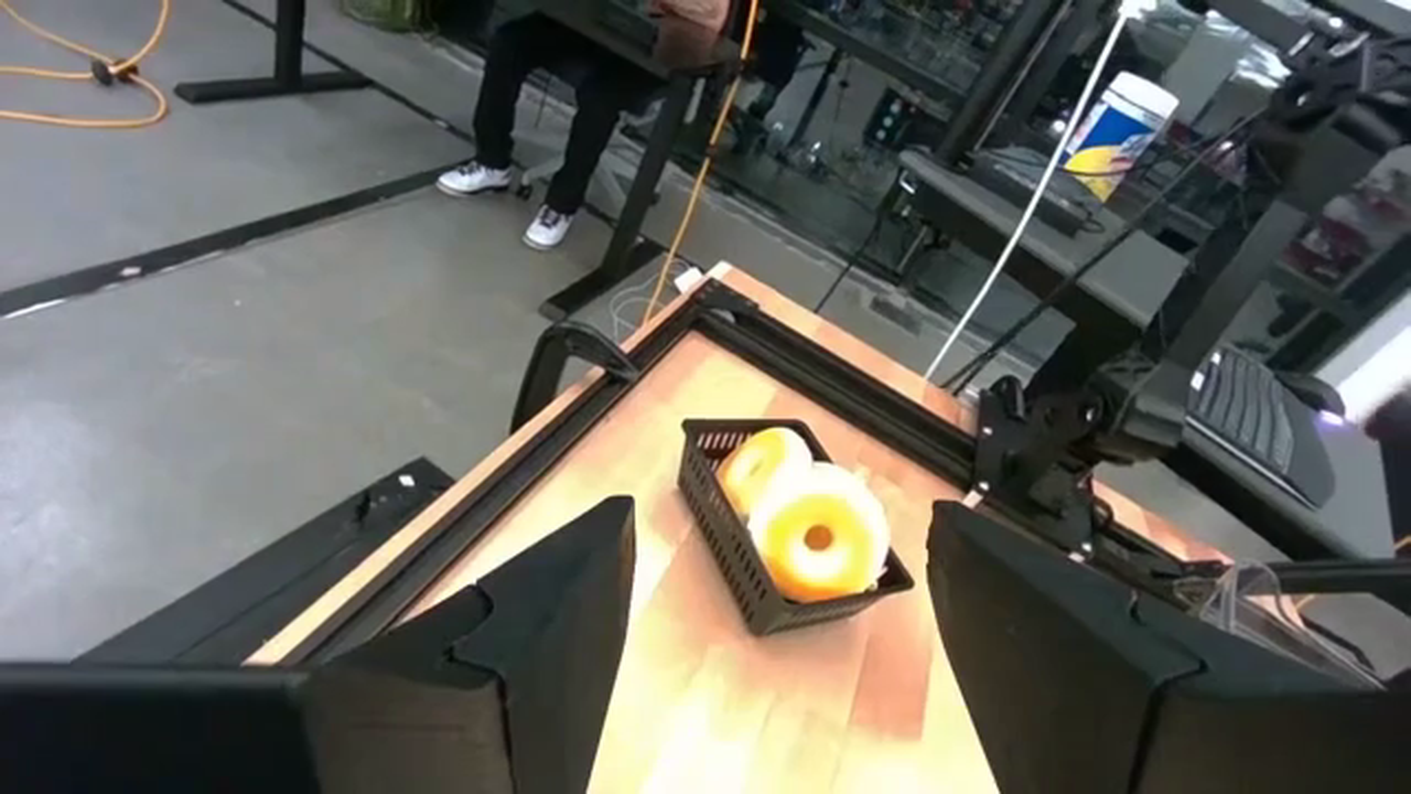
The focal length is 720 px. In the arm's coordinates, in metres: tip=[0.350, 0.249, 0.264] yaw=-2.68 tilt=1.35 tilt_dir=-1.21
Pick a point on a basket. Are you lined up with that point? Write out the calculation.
Basket: at (772, 614)
Spot straight below the gripper: below the image
Offset right in the image ≈ 0.127 m
Offset up in the image ≈ 0.204 m
Image right, in the arm's axes = (cos(yaw), sin(yaw)) = (cos(-2.68), sin(-2.68)) = (-0.895, -0.445)
Image up, in the arm's axes = (-sin(yaw), cos(yaw)) = (0.445, -0.895)
Move = offset right * image right + offset up * image up = 0.127 * (-0.895, -0.445) + 0.204 * (0.445, -0.895) = (-0.023, -0.239) m
Goal = tip + move = (0.350, 0.249) + (-0.023, -0.239) = (0.327, 0.010) m
Distance to move = sqrt((-0.023)^2 + (-0.239)^2) = 0.240 m
Lined up (within 0.02 m)? 0.240 >= 0.02, so no
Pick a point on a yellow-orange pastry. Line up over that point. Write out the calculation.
Yellow-orange pastry: at (821, 532)
Spot straight below the gripper: below the image
Offset right in the image ≈ 0.143 m
Offset up in the image ≈ 0.240 m
Image right, in the arm's axes = (cos(yaw), sin(yaw)) = (cos(-2.68), sin(-2.68)) = (-0.895, -0.445)
Image up, in the arm's axes = (-sin(yaw), cos(yaw)) = (0.445, -0.895)
Move = offset right * image right + offset up * image up = 0.143 * (-0.895, -0.445) + 0.240 * (0.445, -0.895) = (-0.021, -0.278) m
Goal = tip + move = (0.350, 0.249) + (-0.021, -0.278) = (0.329, -0.029) m
Distance to move = sqrt((-0.021)^2 + (-0.278)^2) = 0.279 m
Lined up already (within 0.02 m)? 0.279 >= 0.02, so no
